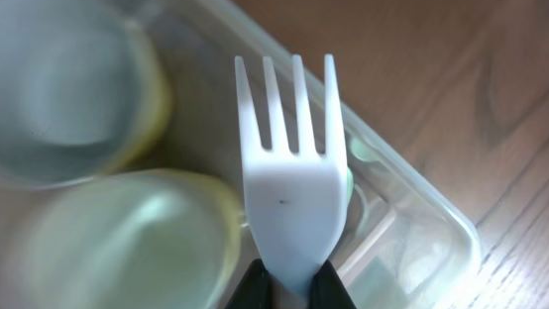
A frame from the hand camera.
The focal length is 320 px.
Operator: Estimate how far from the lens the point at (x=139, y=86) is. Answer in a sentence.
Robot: From where the picture was taken, the point at (x=139, y=86) is about 0.25 meters away.
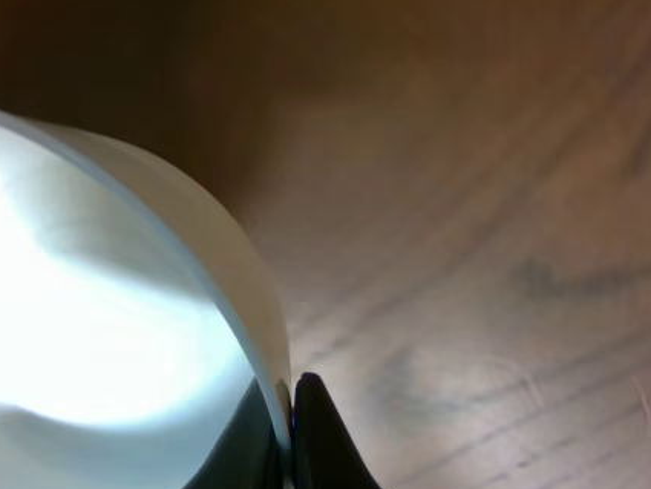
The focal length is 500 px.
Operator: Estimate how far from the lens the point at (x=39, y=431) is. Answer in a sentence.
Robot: From where the picture was taken, the point at (x=39, y=431) is about 0.13 meters away.
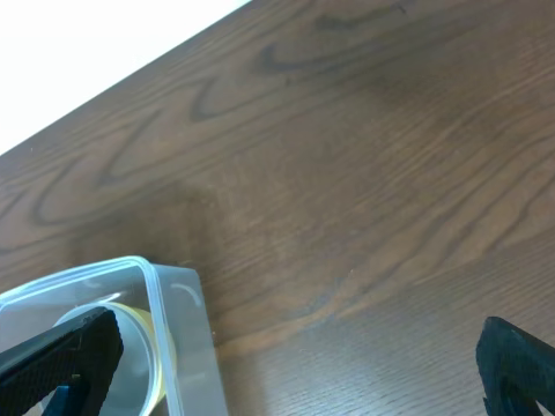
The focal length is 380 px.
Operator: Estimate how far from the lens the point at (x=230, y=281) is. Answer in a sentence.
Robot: From where the picture was taken, the point at (x=230, y=281) is about 0.38 meters away.
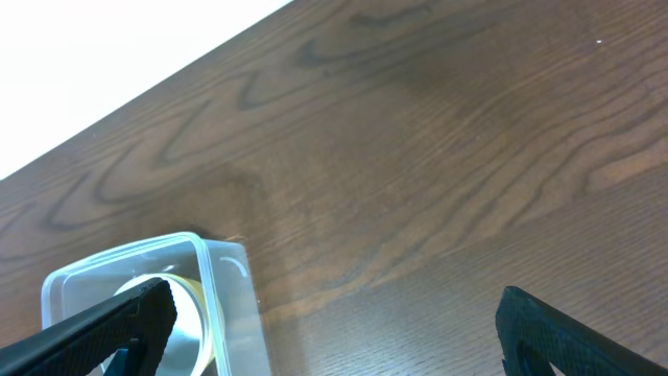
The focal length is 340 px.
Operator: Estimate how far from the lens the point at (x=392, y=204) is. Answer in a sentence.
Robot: From where the picture was taken, the point at (x=392, y=204) is about 0.35 meters away.
